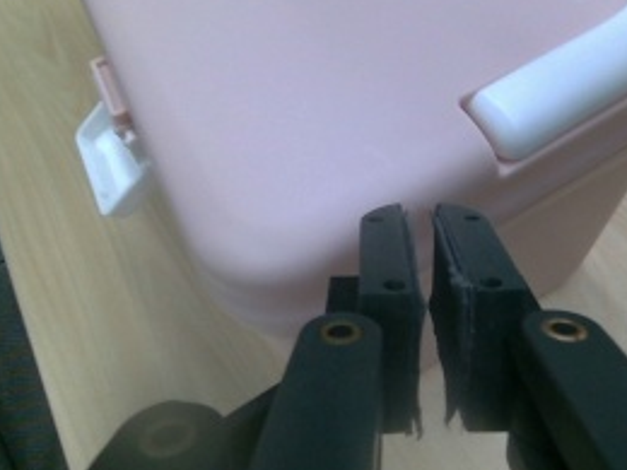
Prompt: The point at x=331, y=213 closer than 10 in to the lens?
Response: yes

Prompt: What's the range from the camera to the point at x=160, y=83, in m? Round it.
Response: 0.15

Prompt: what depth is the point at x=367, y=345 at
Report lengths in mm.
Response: 66

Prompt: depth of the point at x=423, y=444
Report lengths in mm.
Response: 227

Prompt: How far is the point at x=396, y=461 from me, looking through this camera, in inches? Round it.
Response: 9

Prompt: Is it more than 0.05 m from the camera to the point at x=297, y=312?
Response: yes

